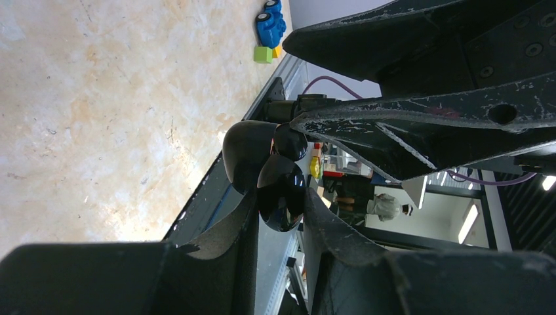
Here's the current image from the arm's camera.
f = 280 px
the spot at column 510, row 209 or the spot at column 72, row 132 farther away:
the spot at column 510, row 209
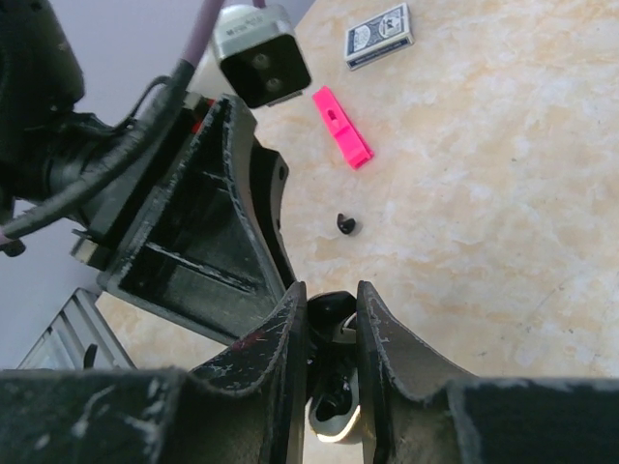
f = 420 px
the spot at column 45, row 79 or the spot at column 414, row 236 farther away:
the spot at column 414, row 236
